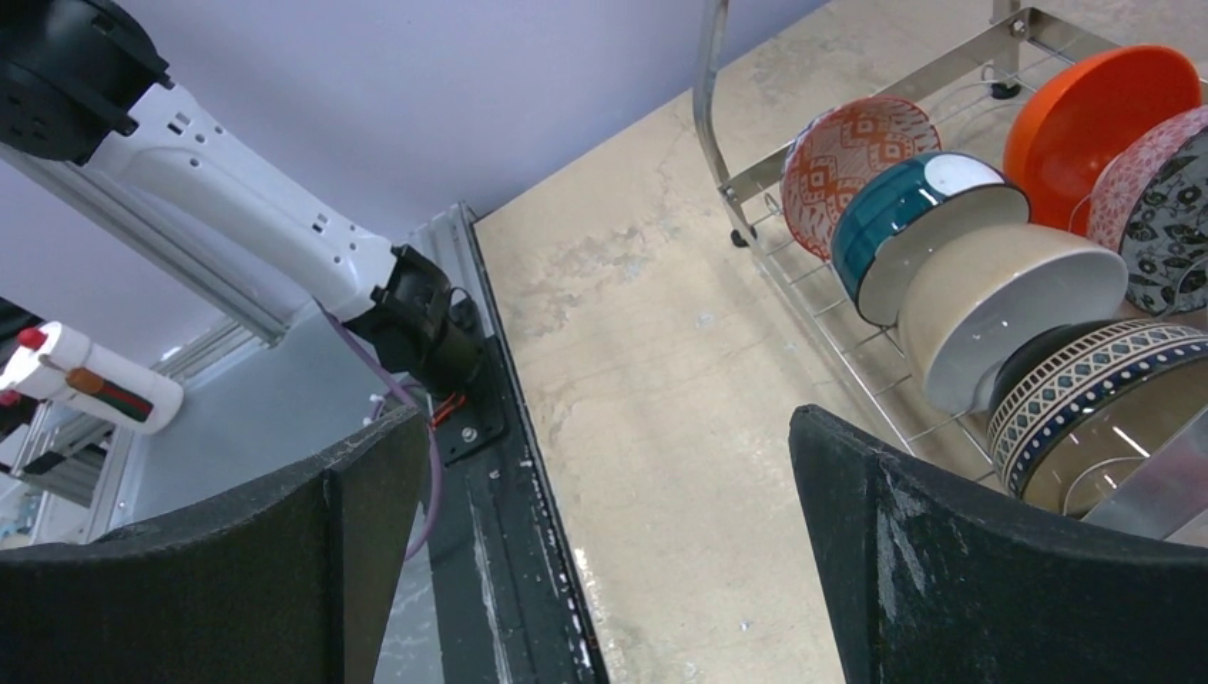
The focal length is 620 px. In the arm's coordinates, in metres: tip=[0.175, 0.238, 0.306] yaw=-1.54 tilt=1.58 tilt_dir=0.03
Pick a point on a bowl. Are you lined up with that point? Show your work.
Bowl: at (942, 195)
Going straight down, the gripper lands at: (830, 671)
Gap right in the image ≈ 0.127 m
Gap up in the image ≈ 0.193 m
Image right, in the arm's axes = (cos(yaw), sin(yaw)) = (cos(-1.54), sin(-1.54)) = (0.031, -1.000)
Image up, in the arm's axes = (-sin(yaw), cos(yaw)) = (1.000, 0.031)
Move = gap right × image right + gap up × image up = 0.127 × (0.031, -1.000) + 0.193 × (1.000, 0.031) = (0.197, -0.121) m
Goal = tip + move = (0.175, 0.238) + (0.197, -0.121) = (0.372, 0.117) m
Length of the move = √(0.197² + (-0.121)²) = 0.231 m
Lined up (within 0.02 m)? 0.231 ≥ 0.02, so no
